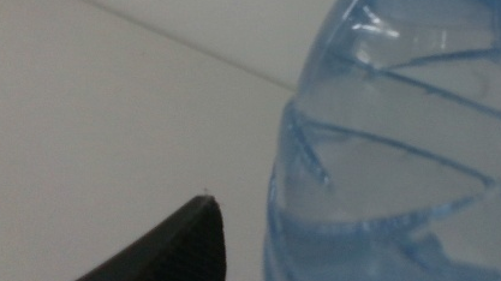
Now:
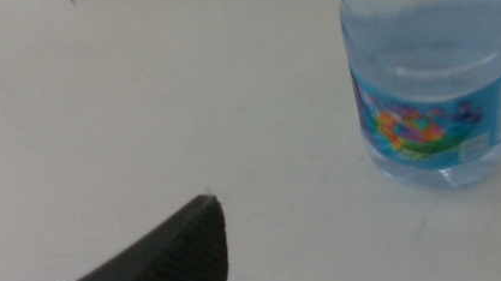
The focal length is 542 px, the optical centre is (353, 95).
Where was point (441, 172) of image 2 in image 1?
out of view
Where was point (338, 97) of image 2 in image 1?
out of view
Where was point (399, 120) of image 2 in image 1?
out of view
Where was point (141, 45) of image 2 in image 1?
out of view
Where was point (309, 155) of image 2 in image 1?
out of view
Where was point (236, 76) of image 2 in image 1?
out of view
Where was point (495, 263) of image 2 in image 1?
out of view
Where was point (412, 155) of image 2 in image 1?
out of view
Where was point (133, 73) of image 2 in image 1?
out of view
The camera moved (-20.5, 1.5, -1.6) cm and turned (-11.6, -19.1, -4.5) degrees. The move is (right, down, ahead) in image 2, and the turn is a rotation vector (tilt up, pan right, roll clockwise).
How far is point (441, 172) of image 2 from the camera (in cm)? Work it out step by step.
Match in image 1: out of view, so can't triangulate
Depth by eye ~ 22.3 cm
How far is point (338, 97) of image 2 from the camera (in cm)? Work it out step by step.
Match in image 1: out of view, so can't triangulate
Depth by eye ~ 28.6 cm
